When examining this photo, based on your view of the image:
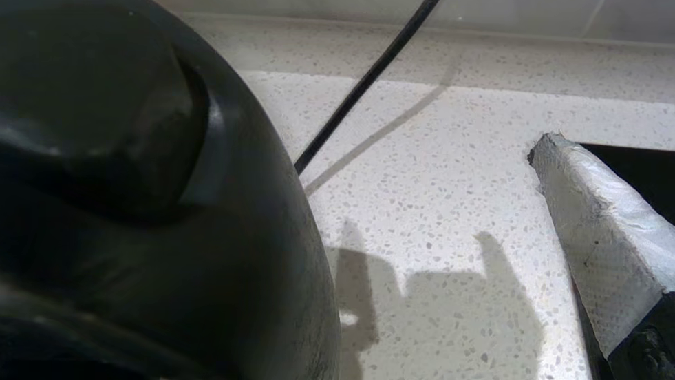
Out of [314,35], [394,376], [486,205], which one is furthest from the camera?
[314,35]

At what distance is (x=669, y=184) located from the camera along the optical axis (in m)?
0.31

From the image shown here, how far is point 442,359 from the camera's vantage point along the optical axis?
253 mm

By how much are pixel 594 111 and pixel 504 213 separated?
0.412 ft

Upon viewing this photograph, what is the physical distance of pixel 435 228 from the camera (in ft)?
0.97

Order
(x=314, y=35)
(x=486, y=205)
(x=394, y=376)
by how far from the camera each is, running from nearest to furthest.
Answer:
(x=394, y=376)
(x=486, y=205)
(x=314, y=35)

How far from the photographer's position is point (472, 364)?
25.1cm

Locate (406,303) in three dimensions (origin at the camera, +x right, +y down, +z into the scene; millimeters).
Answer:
(41, 67, 270)

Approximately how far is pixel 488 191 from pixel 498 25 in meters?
0.13

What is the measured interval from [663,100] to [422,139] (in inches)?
7.60

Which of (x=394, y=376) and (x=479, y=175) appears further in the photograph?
(x=479, y=175)

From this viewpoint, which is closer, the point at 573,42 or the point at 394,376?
the point at 394,376

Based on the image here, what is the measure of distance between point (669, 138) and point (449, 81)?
0.550 feet

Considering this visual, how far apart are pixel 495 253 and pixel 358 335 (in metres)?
0.10

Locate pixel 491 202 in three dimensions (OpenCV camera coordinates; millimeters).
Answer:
(104, 9, 306)

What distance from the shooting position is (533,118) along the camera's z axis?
345 millimetres

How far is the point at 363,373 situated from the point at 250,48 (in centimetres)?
26.9

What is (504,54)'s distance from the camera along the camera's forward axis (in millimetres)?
347

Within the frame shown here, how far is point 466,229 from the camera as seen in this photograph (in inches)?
11.67

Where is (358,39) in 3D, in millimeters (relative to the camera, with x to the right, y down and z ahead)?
(16, -118, 346)

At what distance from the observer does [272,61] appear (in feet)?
1.24

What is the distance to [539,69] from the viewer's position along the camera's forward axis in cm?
34.9
